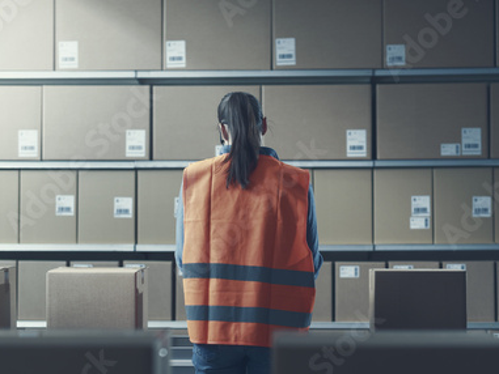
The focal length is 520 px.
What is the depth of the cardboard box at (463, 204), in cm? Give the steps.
Edge pixels: (463, 168), (463, 243)
True size ≈ 32.0 cm
Size in the image = 243 - 168 = 75 px
Distance = focal length · true size / size in the image = 520 · 32.0 / 75 = 221.9 cm
